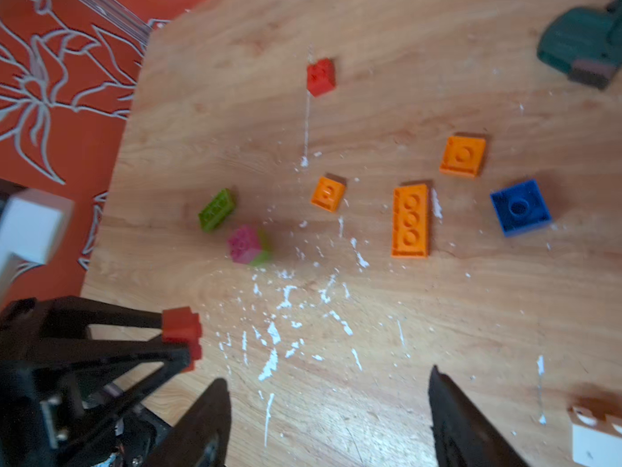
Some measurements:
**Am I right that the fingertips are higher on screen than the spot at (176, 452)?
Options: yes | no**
yes

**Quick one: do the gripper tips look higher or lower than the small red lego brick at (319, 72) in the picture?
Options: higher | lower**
lower

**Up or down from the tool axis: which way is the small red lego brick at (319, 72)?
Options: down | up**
up

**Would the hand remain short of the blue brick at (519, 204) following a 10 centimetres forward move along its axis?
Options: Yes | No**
Yes

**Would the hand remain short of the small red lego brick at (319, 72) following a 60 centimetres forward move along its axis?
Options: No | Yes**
No

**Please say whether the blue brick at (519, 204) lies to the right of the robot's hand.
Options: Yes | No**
Yes

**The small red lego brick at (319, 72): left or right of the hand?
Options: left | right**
left

